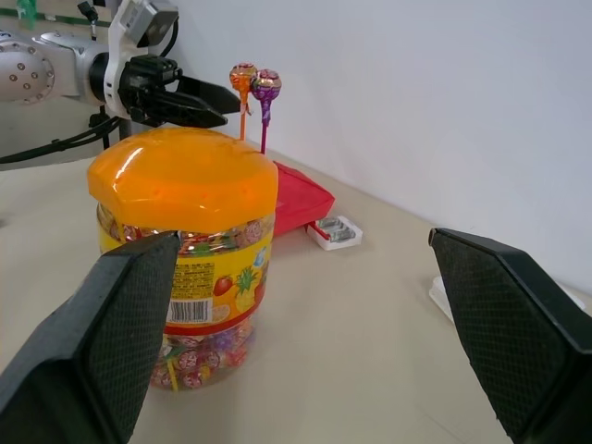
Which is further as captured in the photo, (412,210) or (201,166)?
(412,210)

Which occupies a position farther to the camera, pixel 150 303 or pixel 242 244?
pixel 242 244

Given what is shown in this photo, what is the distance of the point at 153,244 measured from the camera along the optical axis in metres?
0.082

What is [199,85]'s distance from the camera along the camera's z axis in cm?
37.3

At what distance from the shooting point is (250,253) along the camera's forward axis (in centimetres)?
28.4

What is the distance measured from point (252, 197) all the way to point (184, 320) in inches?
4.41

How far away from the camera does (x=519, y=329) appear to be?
0.216 ft

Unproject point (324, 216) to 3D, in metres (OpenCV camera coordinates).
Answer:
(0.059, -0.004, 0.626)

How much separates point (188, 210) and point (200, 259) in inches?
1.56

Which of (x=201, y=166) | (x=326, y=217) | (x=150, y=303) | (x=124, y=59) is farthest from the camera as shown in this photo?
(x=326, y=217)

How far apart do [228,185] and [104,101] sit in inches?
8.01

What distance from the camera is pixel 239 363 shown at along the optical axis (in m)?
0.355

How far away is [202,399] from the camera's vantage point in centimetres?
32.9

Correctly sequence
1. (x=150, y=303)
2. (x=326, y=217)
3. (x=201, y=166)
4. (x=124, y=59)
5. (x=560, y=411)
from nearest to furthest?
(x=560, y=411)
(x=150, y=303)
(x=201, y=166)
(x=124, y=59)
(x=326, y=217)

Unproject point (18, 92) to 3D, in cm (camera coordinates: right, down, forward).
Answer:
(-24.6, -11.5, 33.0)

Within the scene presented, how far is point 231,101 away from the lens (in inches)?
14.57

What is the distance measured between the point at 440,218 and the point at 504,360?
2.209 ft

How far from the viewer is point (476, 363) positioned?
79 mm

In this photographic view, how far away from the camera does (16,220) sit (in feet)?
1.716

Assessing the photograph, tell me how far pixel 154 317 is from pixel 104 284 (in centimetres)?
2.0

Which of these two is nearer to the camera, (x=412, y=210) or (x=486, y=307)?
(x=486, y=307)

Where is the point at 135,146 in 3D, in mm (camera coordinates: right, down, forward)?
(-112, -53, 267)

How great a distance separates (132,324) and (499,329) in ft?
0.235
